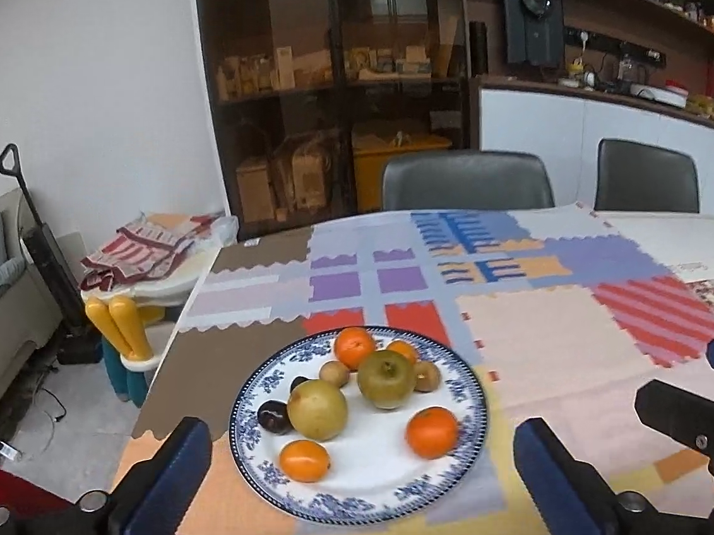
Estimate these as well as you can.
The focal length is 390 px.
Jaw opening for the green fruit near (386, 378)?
That'd be about 4.7 centimeters.
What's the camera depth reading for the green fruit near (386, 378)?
30.4 centimeters, roughly.
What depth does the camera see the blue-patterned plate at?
Somewhere near 26.9 centimeters.
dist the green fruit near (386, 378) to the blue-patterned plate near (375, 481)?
~8.1 centimeters
